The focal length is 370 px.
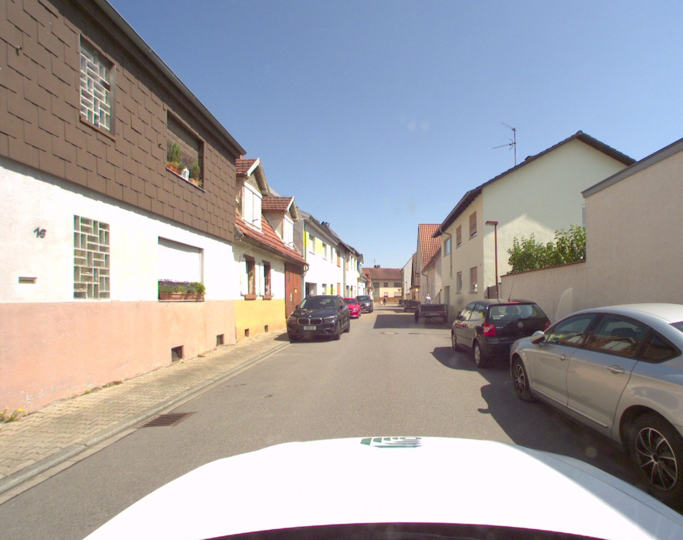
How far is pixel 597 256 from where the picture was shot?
7.77m

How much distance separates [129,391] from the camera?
6.39m

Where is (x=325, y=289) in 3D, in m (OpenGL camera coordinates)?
(-1.04, -1.48, -28.10)

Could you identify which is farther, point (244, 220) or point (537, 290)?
point (244, 220)

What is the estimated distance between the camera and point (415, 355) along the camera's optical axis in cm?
943

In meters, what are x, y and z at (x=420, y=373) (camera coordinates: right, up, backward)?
(1.58, -2.01, -7.10)

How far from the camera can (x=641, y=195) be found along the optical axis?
6.38m

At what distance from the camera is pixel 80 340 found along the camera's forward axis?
6.13 metres

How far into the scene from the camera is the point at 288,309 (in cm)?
1830

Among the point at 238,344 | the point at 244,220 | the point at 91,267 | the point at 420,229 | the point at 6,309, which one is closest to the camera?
the point at 6,309

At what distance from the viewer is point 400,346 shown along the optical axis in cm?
1098

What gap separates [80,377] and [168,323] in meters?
2.46

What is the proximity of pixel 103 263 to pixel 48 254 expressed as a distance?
1.16 metres

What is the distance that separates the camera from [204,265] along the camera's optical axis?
33.8 ft

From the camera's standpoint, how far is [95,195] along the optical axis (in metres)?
6.66

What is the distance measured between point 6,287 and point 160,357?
3.44 metres

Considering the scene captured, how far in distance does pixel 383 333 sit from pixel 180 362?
26.2 feet

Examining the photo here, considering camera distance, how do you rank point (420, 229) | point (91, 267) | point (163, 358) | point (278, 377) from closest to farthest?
1. point (91, 267)
2. point (278, 377)
3. point (163, 358)
4. point (420, 229)

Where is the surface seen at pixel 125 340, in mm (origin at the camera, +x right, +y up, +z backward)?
(-3766, -1260, -7093)

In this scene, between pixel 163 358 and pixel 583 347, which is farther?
pixel 163 358

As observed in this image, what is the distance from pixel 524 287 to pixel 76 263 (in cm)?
1157

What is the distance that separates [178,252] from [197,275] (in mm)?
1005
